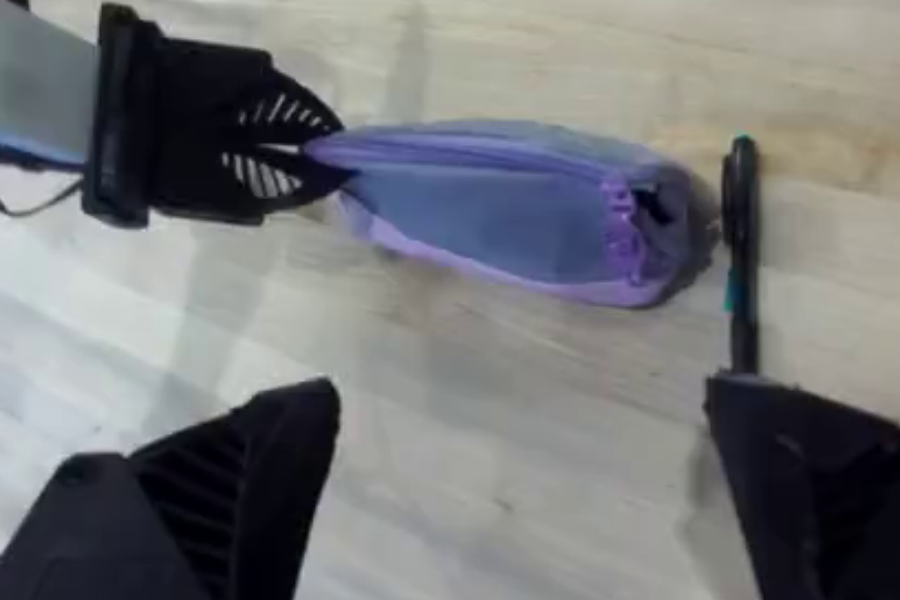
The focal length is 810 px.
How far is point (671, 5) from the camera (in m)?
0.449
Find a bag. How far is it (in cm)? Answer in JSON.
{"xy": [543, 206], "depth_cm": 37.6}
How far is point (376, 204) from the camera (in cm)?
43.4
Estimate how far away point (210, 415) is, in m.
0.563
